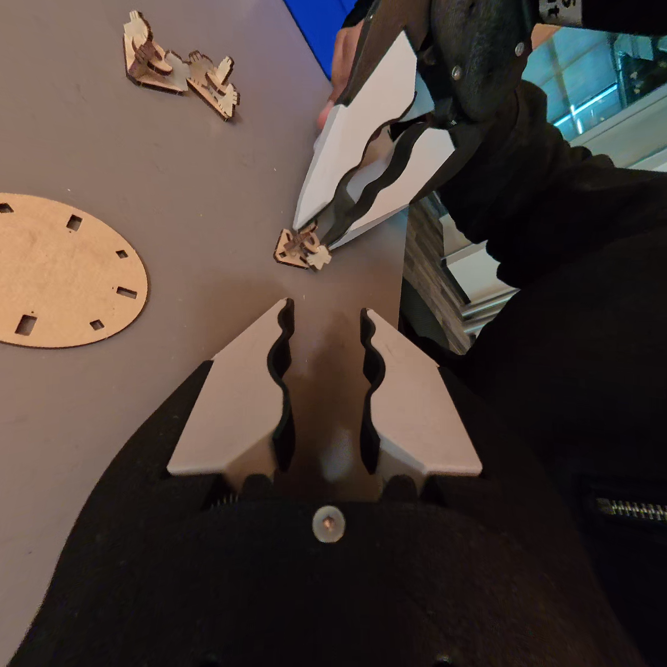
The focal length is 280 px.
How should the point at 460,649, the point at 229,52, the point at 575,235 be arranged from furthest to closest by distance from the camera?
the point at 575,235, the point at 229,52, the point at 460,649

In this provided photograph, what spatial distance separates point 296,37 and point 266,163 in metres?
0.237

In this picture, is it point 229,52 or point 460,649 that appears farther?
point 229,52

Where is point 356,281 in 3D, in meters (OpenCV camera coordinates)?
(0.019, -0.045, 0.239)

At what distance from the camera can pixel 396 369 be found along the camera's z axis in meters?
0.091

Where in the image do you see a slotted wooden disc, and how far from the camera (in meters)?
[65, 270], 0.094 meters

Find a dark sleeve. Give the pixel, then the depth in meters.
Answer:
(541,216), 0.290 meters

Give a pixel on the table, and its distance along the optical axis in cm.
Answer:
(216, 187), 15.7 cm

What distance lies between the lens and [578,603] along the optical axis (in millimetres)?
44

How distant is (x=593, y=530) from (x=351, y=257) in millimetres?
227

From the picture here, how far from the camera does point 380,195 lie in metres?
0.167

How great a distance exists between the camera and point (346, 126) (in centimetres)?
14.1

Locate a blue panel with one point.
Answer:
(317, 32)

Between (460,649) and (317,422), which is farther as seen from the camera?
(317,422)

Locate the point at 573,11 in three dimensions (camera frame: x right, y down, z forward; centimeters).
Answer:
(10.8, -14.5, 12.6)

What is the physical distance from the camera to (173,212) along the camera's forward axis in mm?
133

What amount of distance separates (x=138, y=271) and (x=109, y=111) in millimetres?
80

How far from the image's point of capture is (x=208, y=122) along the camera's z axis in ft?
0.556

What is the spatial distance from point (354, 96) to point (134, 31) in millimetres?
114

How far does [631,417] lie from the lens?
6.04 inches

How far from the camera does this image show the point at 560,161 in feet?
0.931
